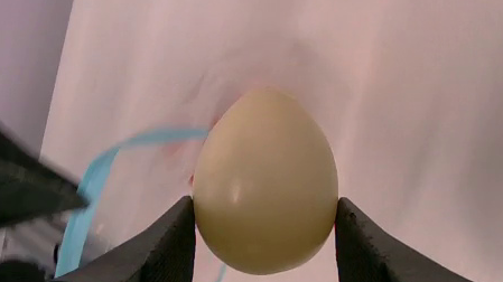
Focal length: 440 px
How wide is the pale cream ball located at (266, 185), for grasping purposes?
4.8 cm
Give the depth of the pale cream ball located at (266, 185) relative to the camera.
13.4 cm
